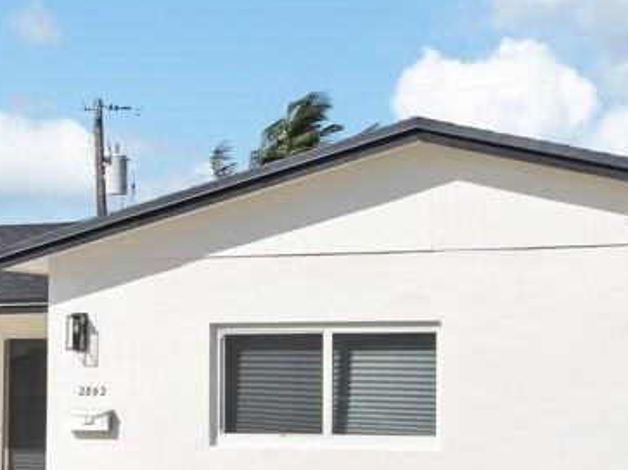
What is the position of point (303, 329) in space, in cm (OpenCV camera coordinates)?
(-9, 72, 1616)

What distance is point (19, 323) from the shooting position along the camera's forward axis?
19.8 metres

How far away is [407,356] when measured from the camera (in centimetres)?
1599

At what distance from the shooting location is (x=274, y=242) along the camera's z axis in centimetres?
1619

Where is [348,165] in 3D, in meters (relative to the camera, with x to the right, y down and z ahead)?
(0.25, -0.52, 16.00)

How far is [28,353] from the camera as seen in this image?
20.0m

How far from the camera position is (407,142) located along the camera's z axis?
15.8 meters

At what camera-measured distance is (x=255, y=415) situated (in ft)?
53.7

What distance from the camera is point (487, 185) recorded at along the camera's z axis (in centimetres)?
1567

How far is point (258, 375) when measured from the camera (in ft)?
53.8

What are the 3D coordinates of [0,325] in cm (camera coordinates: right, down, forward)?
(-297, 86, 1990)

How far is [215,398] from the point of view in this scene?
1641 cm

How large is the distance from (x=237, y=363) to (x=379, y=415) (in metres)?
1.22
